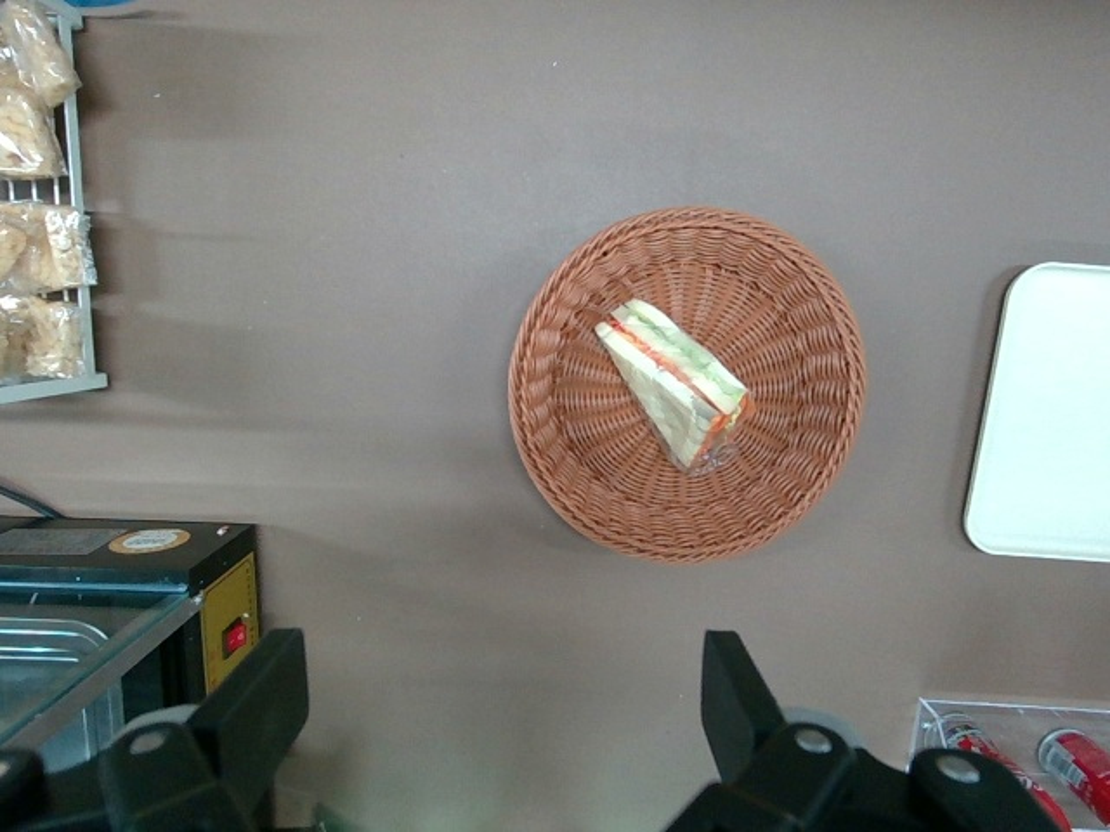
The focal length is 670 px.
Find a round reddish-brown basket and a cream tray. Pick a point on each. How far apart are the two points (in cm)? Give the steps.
Round reddish-brown basket: pixel (555, 416), depth: about 59.0 cm
Cream tray: pixel (1050, 416), depth: about 60.1 cm
Offset across the image: about 44.4 cm
Depth offset = 60.1 - 59.0 = 1.1 cm
Total distance = sqrt(offset across the image^2 + depth offset^2) = sqrt(44.4^2 + 1.1^2) = 44.4 cm
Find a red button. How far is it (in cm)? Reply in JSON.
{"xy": [236, 638], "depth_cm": 58.6}
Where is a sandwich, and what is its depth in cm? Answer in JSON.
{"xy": [673, 382], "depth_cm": 50.0}
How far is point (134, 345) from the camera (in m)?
0.601
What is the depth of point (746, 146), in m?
0.568
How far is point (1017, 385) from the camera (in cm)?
59.7
